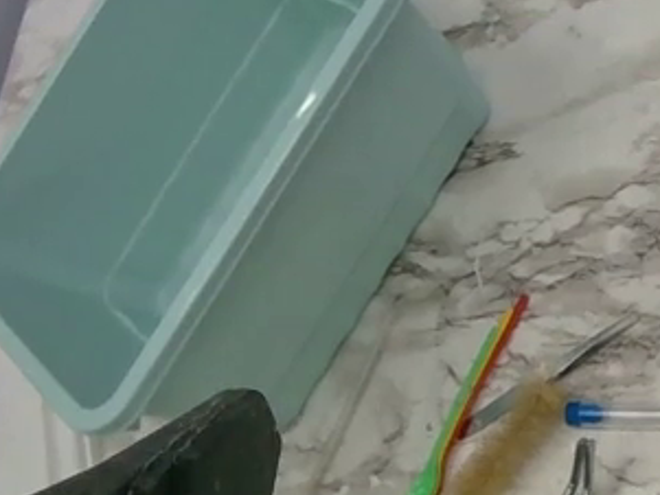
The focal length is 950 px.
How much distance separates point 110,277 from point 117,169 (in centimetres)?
7.8

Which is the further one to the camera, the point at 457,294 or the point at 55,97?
the point at 55,97

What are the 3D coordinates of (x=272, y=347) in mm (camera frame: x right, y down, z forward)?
(-30, 57, 556)

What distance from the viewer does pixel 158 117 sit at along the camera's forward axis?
661 millimetres

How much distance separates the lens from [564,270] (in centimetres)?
52.0

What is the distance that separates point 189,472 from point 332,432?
0.473m

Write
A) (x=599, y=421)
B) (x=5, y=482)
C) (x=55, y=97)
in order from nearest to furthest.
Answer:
(x=599, y=421) → (x=55, y=97) → (x=5, y=482)

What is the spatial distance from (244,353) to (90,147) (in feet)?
0.617

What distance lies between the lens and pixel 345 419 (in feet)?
1.910

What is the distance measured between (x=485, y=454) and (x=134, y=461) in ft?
1.313

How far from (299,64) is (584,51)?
21.4 cm

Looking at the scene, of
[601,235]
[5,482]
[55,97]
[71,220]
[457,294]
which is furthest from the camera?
[5,482]

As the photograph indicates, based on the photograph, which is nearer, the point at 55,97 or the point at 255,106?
the point at 55,97

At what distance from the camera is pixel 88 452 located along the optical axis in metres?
0.699

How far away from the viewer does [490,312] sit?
54.2cm

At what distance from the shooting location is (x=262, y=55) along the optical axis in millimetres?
678

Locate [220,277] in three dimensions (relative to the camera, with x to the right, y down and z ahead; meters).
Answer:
(-0.050, 0.015, 0.483)

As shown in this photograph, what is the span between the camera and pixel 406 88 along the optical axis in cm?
51.7

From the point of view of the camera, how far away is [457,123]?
1.866ft

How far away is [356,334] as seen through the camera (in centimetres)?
59.8

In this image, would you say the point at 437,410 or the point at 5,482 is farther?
the point at 5,482

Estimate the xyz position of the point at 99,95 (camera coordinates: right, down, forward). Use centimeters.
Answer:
(-13.7, -9.3, 63.3)

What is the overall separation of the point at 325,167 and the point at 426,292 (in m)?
0.115
